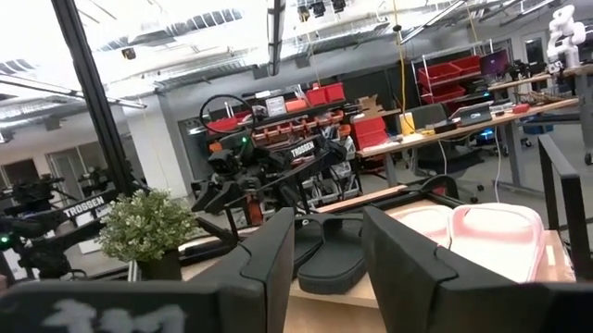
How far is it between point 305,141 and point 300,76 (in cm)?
452.8

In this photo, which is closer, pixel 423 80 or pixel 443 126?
pixel 443 126

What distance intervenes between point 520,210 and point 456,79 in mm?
5032

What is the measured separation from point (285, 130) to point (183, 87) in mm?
3575

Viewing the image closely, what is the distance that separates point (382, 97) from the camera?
509.0cm

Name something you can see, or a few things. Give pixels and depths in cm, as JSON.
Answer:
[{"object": "black slide", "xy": [334, 252], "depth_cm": 46.5}, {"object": "pink slide", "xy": [486, 235], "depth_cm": 38.3}]

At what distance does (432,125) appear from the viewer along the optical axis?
267.8 cm

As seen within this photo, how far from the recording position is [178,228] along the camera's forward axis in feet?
2.002

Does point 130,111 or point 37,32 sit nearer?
point 37,32

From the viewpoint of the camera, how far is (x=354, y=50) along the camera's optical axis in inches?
201.85

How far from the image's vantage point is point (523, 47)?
4759mm

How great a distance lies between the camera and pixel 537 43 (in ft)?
15.405

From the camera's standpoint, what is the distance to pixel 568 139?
11.847 ft

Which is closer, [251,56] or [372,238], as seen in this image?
[372,238]

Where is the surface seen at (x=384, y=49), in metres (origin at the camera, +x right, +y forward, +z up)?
(1.484, 5.110, 2.035)

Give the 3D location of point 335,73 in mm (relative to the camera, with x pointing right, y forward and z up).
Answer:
(646, 5147, 1629)

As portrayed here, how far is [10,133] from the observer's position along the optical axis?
180.58 inches

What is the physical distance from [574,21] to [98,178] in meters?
5.607
